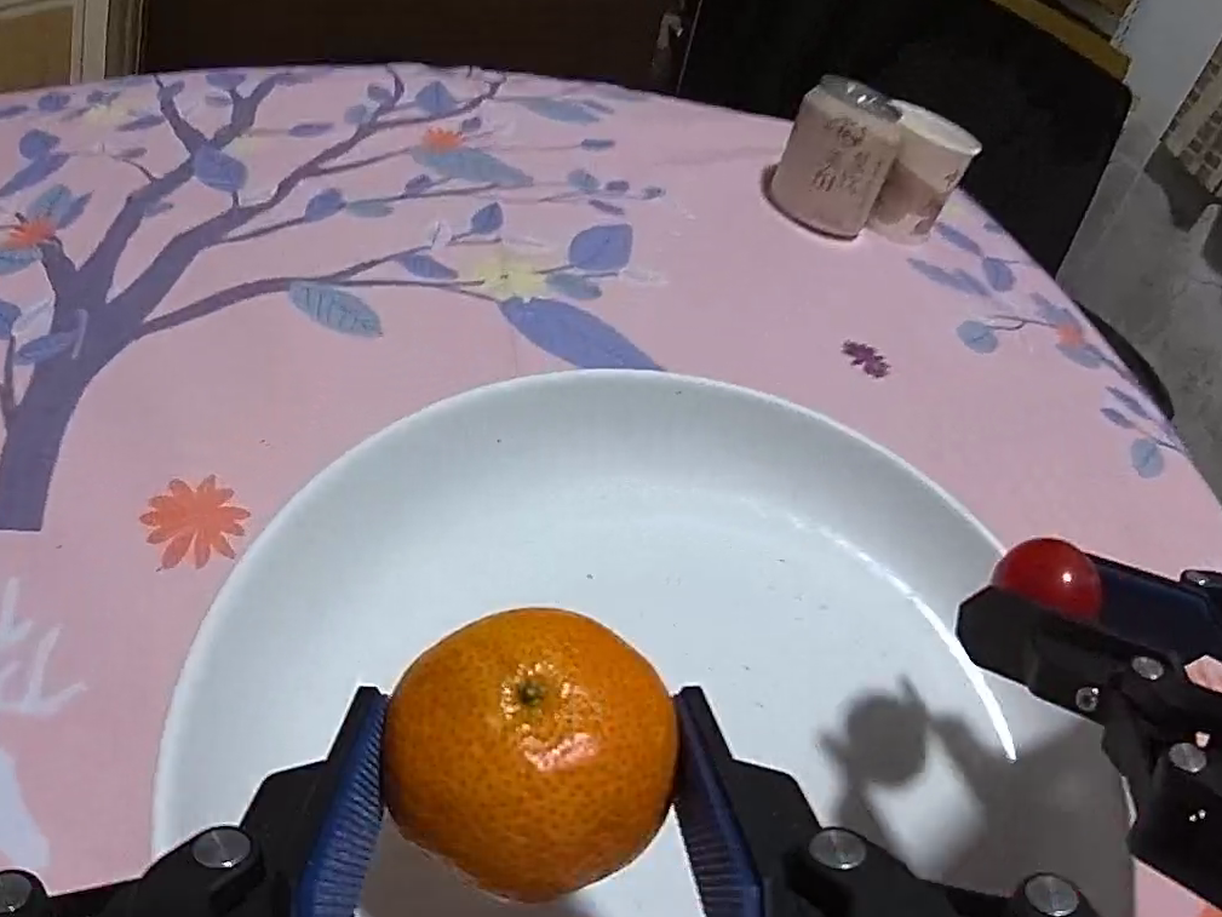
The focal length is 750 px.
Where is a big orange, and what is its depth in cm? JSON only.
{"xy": [527, 734], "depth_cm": 9.4}
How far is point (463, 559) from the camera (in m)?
0.20
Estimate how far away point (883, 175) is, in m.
0.38
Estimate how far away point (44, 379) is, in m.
0.23
